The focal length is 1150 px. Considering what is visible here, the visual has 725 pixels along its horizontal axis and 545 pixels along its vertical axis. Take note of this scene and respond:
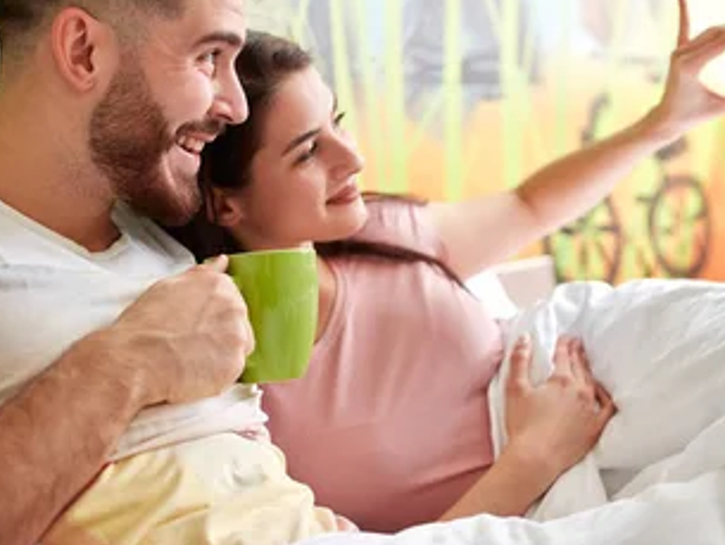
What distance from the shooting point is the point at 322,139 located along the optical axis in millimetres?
1295

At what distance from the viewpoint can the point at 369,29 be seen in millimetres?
1798

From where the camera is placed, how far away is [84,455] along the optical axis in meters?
0.84

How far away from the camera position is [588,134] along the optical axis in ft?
7.09

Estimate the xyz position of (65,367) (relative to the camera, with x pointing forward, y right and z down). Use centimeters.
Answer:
(87, -23, 7)

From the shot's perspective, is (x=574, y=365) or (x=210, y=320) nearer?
(x=210, y=320)

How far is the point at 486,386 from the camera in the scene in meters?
1.32

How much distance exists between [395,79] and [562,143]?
42 centimetres

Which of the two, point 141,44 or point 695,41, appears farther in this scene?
point 695,41

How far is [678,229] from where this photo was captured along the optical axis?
2321 millimetres

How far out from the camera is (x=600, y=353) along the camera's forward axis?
1229mm

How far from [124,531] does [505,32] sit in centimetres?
136

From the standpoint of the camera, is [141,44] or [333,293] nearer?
[141,44]

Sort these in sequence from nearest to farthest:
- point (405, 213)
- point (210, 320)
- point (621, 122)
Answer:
point (210, 320), point (405, 213), point (621, 122)

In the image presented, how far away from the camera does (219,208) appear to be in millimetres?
1338

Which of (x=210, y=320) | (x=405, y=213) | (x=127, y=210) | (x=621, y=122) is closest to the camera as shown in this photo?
(x=210, y=320)

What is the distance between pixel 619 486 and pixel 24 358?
0.57m

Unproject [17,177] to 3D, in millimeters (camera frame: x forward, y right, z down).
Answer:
(1050, -318, -88)

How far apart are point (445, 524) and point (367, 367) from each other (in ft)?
1.37

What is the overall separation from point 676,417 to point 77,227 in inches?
23.1

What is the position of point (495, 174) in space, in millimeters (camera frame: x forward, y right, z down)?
(1981, 229, -168)

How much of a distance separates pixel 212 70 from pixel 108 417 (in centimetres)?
41

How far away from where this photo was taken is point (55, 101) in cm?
108
